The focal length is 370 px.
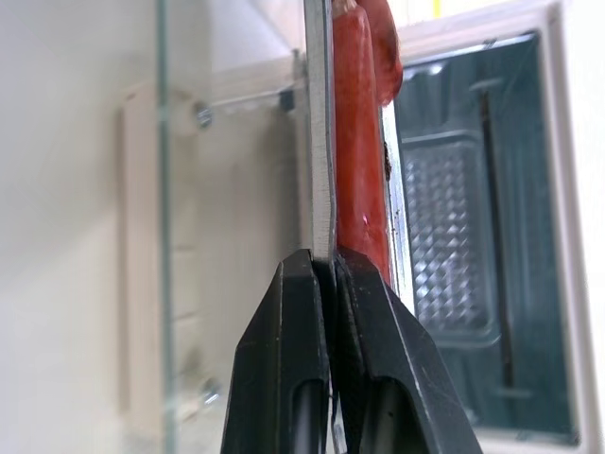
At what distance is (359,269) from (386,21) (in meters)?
0.09

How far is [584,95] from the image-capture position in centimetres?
21.7

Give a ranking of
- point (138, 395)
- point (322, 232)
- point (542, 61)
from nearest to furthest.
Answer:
point (322, 232) < point (138, 395) < point (542, 61)

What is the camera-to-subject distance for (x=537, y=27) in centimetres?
23.4

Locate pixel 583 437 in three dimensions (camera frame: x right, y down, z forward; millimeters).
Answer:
(173, 127, 223)

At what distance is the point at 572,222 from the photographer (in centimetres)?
22.2

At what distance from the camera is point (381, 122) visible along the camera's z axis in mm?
110

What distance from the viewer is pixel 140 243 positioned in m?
0.18

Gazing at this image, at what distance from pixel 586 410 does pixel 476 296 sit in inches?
7.35

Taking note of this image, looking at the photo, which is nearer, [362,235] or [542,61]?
[362,235]

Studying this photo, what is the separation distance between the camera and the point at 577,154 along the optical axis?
0.715ft

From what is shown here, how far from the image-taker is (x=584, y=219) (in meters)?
0.22

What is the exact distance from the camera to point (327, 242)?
83 mm

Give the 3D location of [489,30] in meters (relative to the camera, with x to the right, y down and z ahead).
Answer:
(0.130, -0.133, 0.250)

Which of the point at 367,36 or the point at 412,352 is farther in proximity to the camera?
the point at 367,36

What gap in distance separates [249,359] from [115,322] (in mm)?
128

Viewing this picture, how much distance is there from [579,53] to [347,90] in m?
0.20

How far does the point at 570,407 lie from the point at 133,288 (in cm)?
27.2

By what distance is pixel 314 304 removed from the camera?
0.224 ft

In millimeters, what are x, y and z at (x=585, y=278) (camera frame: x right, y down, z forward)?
(171, 31, 218)

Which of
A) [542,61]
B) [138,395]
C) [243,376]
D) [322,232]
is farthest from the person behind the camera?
[542,61]

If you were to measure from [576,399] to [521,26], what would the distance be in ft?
0.78

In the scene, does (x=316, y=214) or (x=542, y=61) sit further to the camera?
(x=542, y=61)
